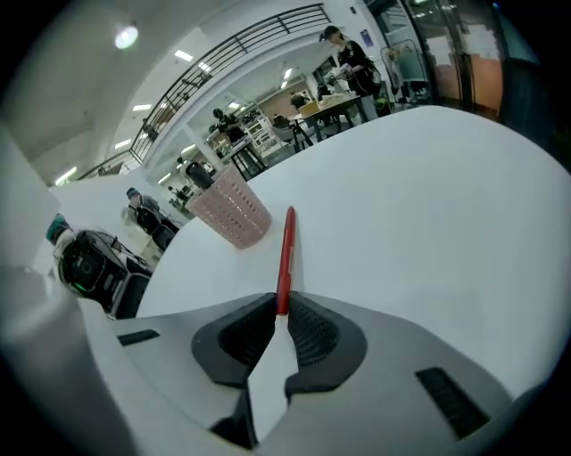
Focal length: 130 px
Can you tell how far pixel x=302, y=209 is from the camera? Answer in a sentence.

In this image, the depth of pixel x=302, y=209 is roughly 19.4 cm.

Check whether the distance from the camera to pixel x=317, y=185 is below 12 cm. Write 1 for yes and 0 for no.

0

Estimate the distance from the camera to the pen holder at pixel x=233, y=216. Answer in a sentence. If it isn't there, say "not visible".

The depth of the pen holder at pixel x=233, y=216 is 16.3 cm.

